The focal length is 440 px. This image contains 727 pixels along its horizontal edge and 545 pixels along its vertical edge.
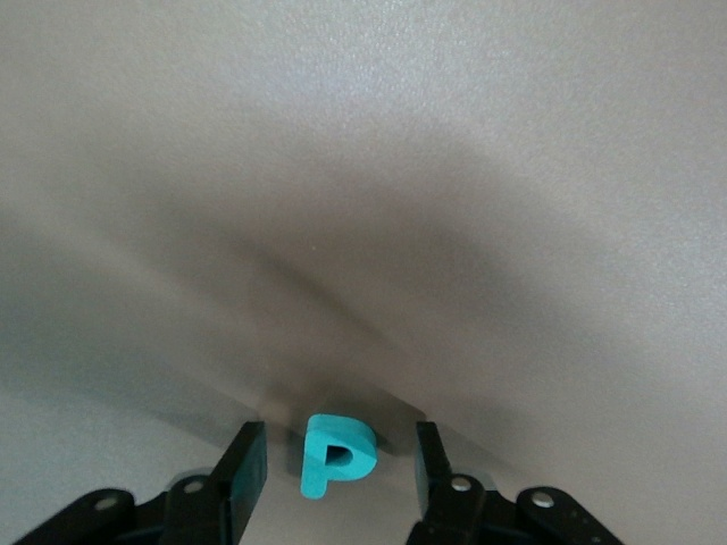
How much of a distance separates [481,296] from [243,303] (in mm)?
76

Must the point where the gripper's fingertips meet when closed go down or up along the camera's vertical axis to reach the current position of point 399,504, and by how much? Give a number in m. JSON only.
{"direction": "down", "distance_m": 0.026}

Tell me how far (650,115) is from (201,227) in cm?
13.3

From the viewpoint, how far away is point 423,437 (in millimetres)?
144

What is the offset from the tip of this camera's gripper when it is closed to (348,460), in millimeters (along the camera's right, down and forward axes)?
(4, 3, -9)

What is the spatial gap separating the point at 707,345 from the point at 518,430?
0.07 metres

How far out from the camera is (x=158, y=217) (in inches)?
5.23

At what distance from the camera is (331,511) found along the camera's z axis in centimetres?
17.1

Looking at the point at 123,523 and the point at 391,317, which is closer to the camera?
the point at 123,523

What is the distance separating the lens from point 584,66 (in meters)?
0.12

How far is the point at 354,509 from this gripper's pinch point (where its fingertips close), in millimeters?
29

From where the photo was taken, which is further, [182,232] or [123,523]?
[182,232]

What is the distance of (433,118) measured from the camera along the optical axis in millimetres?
123

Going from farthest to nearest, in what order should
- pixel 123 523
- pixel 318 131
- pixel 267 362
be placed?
pixel 267 362
pixel 318 131
pixel 123 523

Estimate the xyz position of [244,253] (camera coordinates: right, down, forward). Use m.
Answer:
(-0.038, -0.007, 0.136)

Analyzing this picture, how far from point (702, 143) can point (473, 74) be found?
0.07 metres

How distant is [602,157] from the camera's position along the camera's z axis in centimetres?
12.5

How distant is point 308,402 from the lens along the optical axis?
0.15 m

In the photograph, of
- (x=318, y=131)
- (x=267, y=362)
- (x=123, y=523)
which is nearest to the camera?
(x=123, y=523)

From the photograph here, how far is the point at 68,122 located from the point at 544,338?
6.24 inches

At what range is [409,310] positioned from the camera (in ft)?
0.47

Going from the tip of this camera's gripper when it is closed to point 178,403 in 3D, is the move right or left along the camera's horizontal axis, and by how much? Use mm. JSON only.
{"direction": "left", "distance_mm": 56}

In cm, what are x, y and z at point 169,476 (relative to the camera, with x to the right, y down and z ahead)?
(-7.5, 7.6, 16.6)

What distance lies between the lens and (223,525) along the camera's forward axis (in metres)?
0.10

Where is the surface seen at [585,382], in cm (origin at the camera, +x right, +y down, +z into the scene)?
(7.5, 3.6, 15.0)

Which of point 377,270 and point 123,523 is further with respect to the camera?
point 377,270

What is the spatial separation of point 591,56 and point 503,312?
77 millimetres
